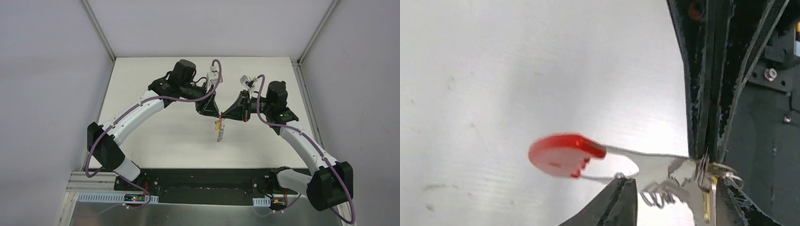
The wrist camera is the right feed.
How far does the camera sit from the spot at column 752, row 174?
~44.6 centimeters
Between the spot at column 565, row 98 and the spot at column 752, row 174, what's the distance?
~21.2 centimeters
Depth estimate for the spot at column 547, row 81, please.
~41.3 centimeters
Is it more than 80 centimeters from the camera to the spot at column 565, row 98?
No
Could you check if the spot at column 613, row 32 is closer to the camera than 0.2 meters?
No
